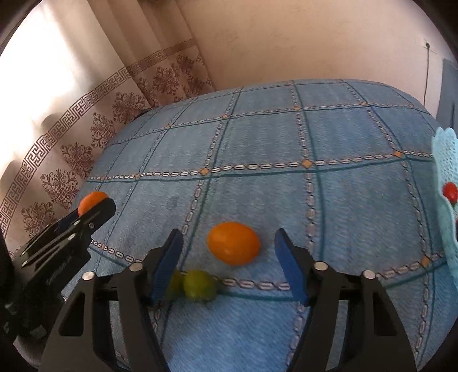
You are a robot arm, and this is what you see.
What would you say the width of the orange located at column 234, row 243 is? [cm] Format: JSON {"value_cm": 4.2}
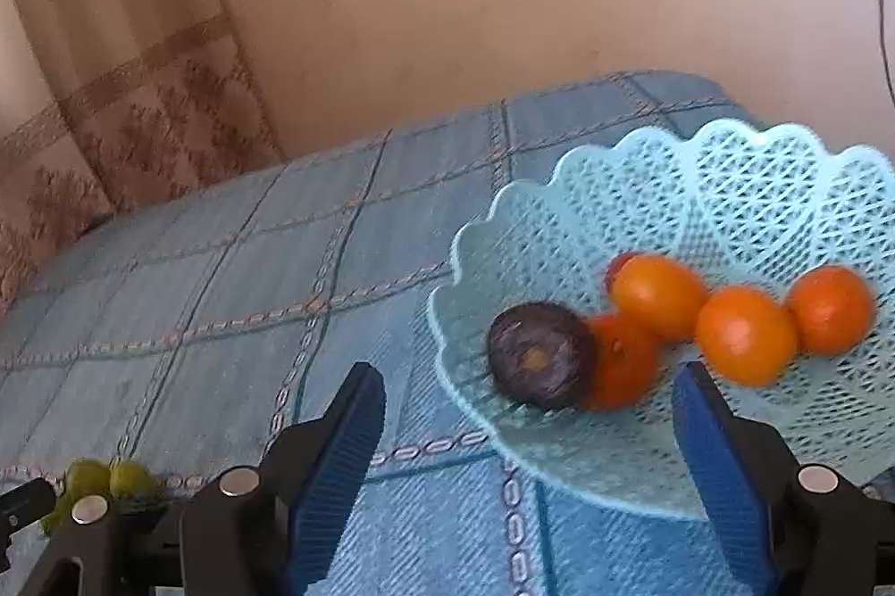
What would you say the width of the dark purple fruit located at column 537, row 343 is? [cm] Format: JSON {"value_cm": 3.8}
